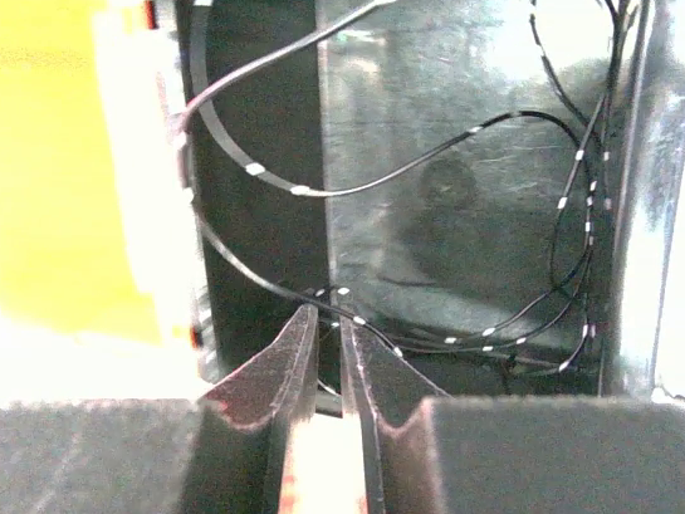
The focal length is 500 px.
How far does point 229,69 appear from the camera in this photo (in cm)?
13.8

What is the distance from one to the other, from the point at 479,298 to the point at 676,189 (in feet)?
0.339

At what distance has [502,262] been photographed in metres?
0.178

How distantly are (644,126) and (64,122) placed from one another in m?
0.228

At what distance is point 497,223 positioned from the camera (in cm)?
17.5

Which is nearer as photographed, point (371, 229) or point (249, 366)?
point (249, 366)

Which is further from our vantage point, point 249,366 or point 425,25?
point 425,25

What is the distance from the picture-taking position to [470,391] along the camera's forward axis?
18.1cm

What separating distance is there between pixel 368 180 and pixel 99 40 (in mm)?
144

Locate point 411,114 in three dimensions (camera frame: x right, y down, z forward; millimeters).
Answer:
(25, -51, 177)

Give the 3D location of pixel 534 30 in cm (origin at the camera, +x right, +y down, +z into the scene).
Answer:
(6.0, -7.0, 15.2)

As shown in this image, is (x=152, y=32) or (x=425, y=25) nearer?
(x=152, y=32)

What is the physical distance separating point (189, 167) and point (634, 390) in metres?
0.115

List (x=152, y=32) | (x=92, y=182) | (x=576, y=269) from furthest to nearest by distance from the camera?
1. (x=92, y=182)
2. (x=576, y=269)
3. (x=152, y=32)

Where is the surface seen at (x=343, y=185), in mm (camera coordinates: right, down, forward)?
(0, -29, 197)

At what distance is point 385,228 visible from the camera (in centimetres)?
19.4

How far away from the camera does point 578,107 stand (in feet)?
0.506

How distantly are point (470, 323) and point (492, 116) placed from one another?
0.076 m

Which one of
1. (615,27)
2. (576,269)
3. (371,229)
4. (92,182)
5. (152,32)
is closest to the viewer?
(152,32)

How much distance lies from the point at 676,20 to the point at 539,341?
12.2 centimetres

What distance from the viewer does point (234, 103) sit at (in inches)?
5.60

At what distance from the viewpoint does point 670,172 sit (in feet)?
0.279

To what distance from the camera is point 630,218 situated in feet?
0.296
